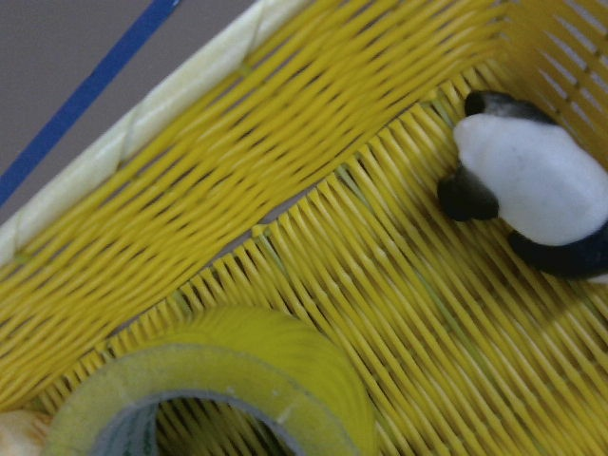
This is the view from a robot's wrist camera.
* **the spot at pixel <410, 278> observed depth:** 6.7 in
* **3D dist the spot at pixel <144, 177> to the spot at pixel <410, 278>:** 4.0 in
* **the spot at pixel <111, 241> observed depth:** 5.8 in
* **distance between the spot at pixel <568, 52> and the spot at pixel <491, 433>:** 5.4 in
